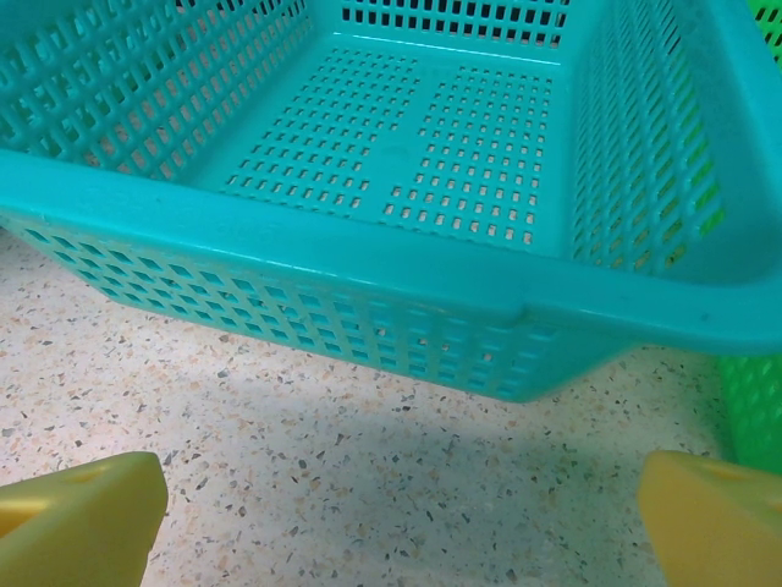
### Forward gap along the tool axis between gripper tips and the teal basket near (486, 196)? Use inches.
It's 7 inches.

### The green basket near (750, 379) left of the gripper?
no

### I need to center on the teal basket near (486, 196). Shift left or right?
That's right.

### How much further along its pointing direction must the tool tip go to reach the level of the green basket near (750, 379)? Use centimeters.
6 centimeters in the pointing direction.

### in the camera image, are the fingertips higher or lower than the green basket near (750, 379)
In the camera image, the fingertips appear lower than the green basket near (750, 379).

